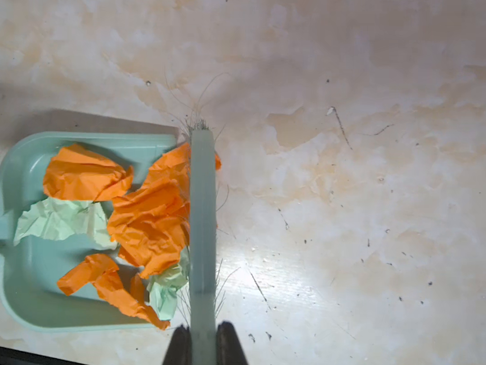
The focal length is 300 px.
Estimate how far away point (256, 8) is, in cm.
23.1
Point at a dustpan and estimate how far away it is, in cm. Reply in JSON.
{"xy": [34, 262], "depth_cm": 24.9}
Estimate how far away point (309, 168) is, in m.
0.241
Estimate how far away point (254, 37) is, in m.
0.233
